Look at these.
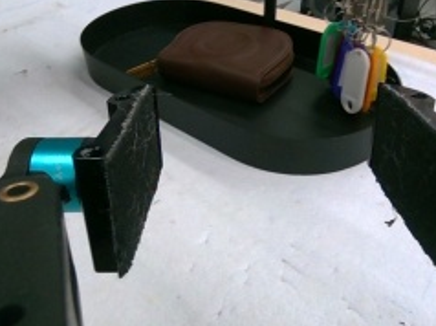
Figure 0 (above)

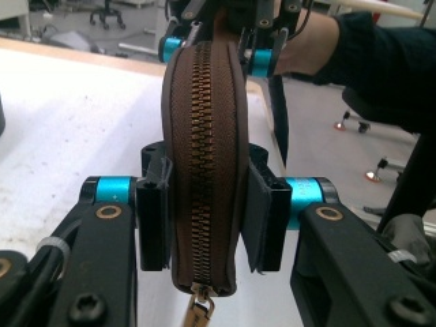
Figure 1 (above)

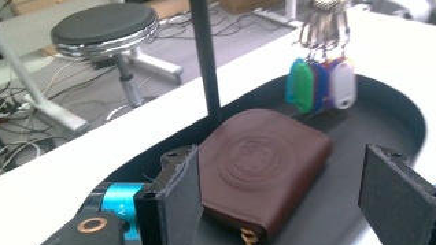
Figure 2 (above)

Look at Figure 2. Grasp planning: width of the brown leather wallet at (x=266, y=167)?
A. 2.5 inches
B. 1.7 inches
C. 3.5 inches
C
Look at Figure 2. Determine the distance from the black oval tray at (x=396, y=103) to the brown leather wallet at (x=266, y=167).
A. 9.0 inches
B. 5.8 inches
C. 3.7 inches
B
